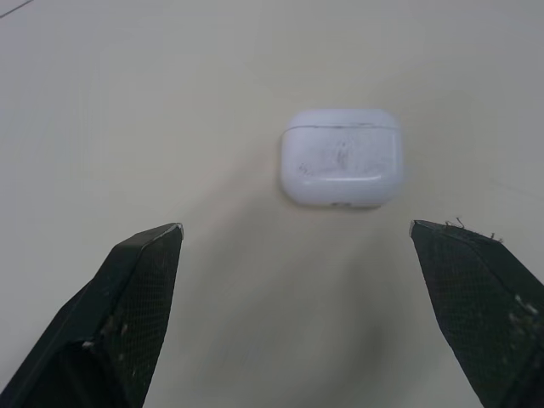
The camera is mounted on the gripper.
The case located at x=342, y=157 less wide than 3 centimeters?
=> No
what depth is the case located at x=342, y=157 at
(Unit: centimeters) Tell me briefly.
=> The distance from the camera to the case located at x=342, y=157 is 12.5 centimeters.
